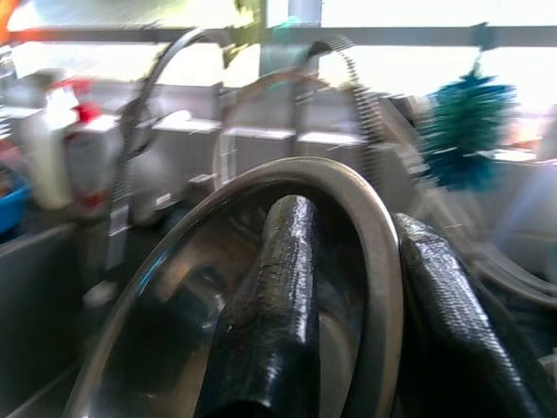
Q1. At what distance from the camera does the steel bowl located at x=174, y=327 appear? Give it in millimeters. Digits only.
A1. 163

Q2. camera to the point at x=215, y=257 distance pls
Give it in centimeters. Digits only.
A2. 16.8

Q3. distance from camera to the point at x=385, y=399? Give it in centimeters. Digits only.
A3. 6.2

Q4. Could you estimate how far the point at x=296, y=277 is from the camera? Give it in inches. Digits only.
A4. 2.6

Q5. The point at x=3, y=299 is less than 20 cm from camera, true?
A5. No

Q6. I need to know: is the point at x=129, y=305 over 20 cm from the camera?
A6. No

